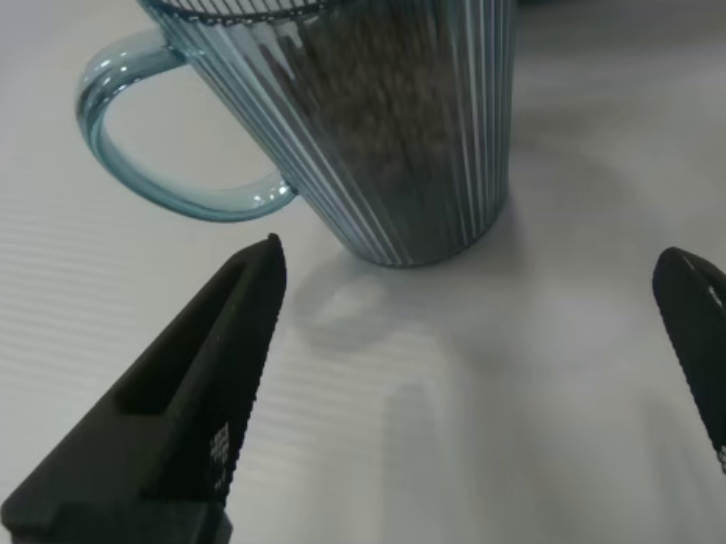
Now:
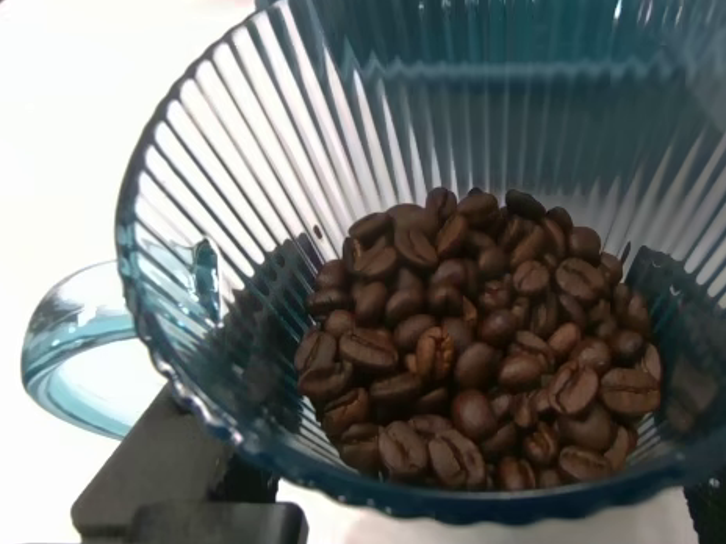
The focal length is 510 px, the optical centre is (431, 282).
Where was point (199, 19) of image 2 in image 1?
out of view
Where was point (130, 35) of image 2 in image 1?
out of view
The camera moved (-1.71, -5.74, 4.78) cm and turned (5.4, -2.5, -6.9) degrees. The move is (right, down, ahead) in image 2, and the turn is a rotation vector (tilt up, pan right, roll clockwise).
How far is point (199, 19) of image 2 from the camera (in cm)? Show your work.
Match in image 1: out of view, so can't triangulate
Estimated depth: about 31.0 cm
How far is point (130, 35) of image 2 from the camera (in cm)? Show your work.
Match in image 1: out of view, so can't triangulate
Estimated depth: about 31.1 cm
